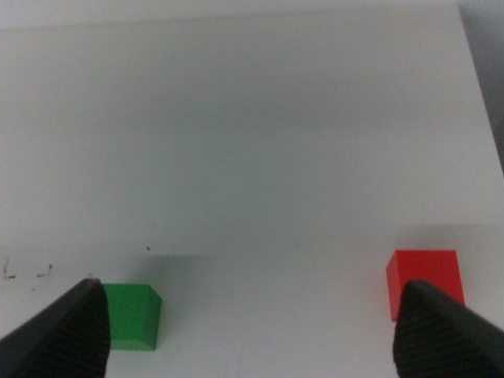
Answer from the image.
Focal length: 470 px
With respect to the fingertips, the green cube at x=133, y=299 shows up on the left side of the frame.
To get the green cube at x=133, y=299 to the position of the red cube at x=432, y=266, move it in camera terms 24.7 cm to the right, 3.0 cm up and 1.0 cm back.
